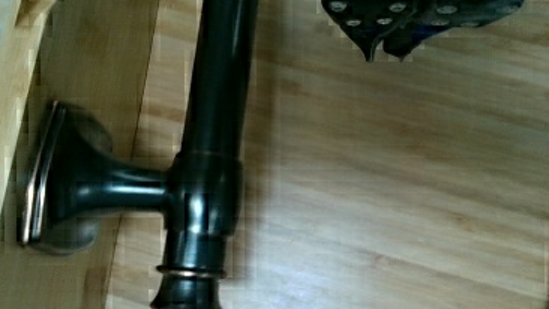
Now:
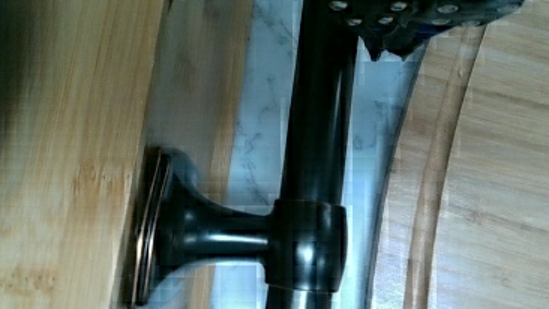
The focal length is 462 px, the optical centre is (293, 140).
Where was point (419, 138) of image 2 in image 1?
out of view
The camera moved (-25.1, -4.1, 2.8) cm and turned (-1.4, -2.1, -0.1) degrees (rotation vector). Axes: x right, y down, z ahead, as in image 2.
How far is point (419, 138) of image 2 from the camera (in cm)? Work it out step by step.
Match in image 1: out of view, so can't triangulate
Depth by eye ≈ 21.7 cm
